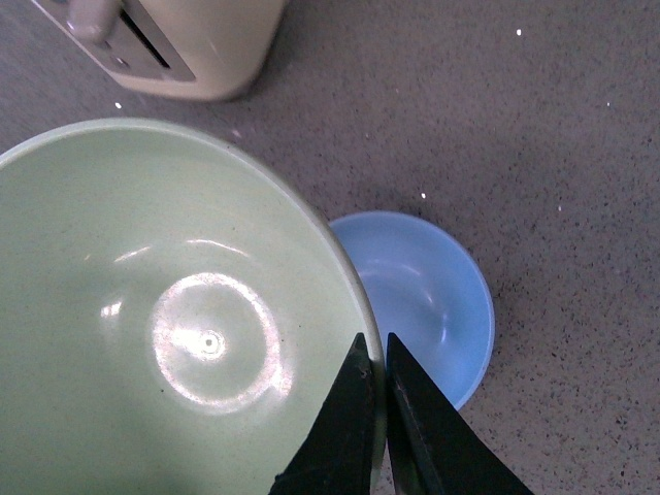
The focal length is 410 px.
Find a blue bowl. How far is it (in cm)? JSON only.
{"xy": [425, 286], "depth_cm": 27.2}
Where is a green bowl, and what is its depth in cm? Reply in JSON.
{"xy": [184, 309], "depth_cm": 15.2}
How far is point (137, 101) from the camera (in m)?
0.350
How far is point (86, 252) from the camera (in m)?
0.144
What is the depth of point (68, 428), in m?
0.147
